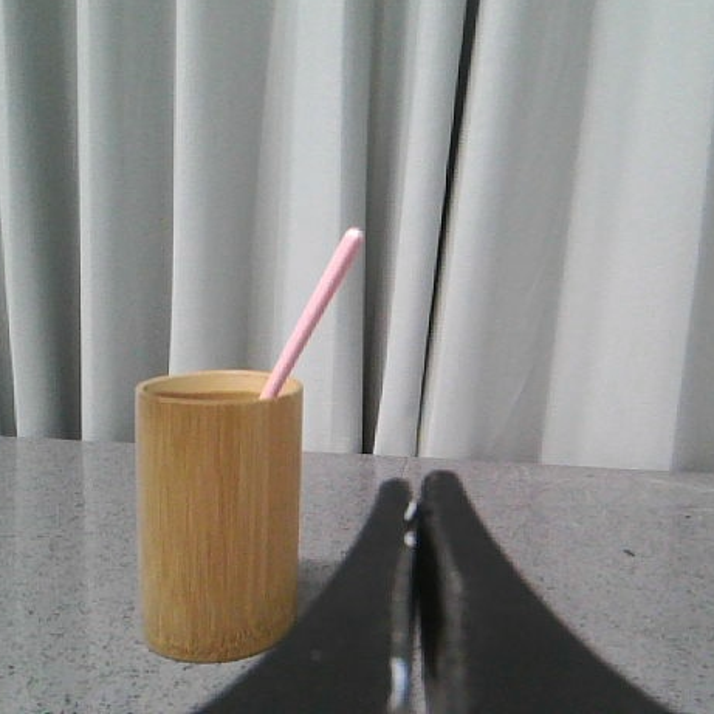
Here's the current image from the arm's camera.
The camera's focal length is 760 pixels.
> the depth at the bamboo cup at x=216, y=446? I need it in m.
0.358 m
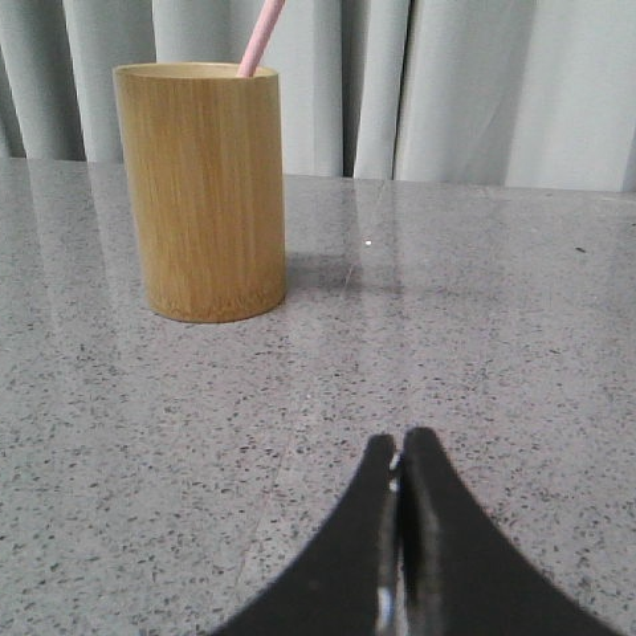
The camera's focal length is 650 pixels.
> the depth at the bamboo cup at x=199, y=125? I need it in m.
0.314 m
